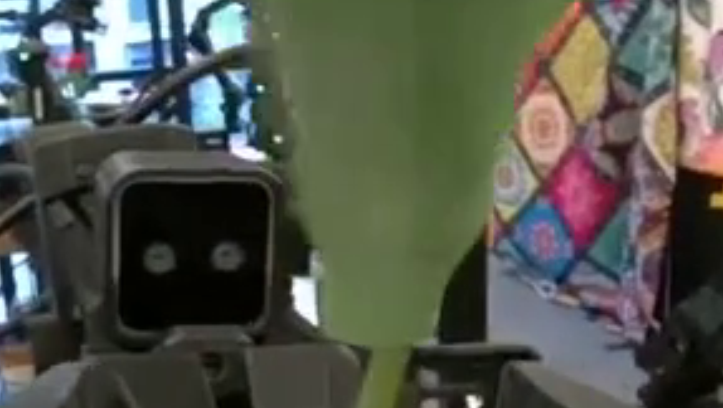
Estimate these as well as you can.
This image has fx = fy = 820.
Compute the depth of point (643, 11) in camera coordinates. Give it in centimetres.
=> 285 cm
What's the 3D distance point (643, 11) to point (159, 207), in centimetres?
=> 287 cm
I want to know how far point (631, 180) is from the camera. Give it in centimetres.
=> 302 cm
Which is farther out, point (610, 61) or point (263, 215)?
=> point (610, 61)
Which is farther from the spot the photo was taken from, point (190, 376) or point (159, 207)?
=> point (159, 207)
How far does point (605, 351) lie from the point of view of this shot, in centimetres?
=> 304 cm
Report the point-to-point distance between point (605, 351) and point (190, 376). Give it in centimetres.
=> 304 cm
